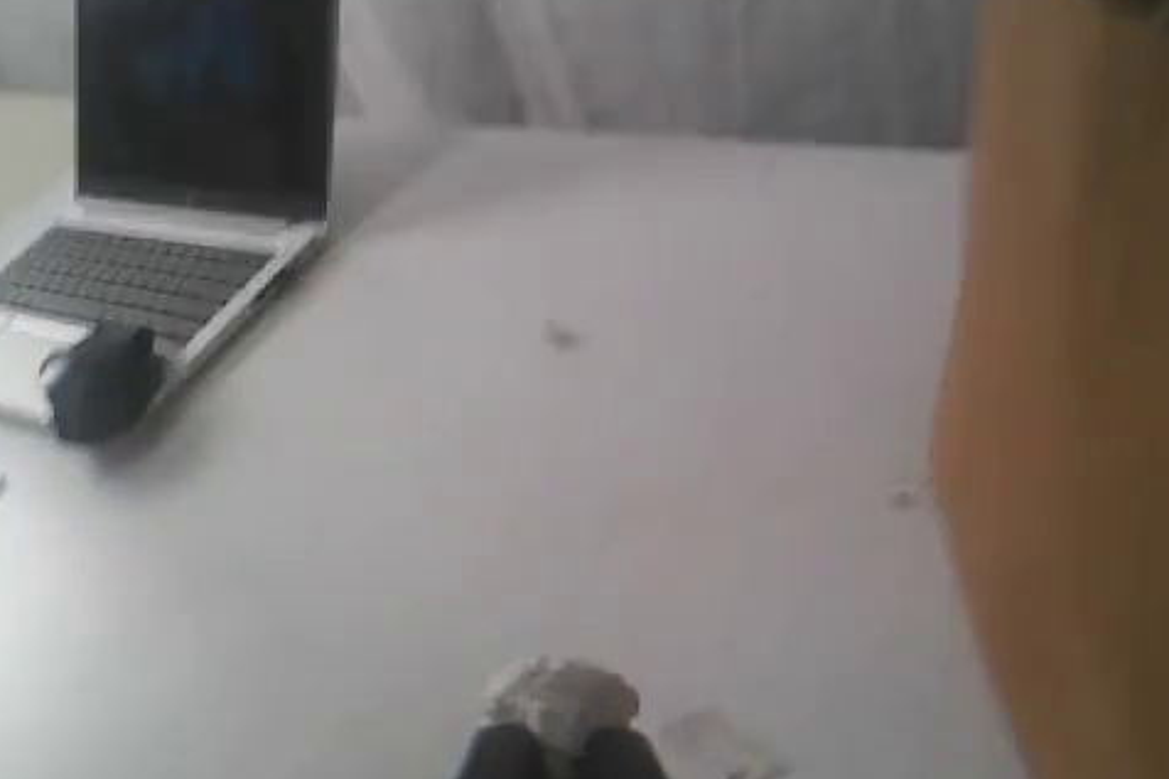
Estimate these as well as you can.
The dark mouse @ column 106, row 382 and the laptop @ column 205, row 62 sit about 282 millimetres from each other.
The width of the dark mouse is 67 millimetres.
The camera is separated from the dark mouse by 695 millimetres.
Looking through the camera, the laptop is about 847 millimetres away.
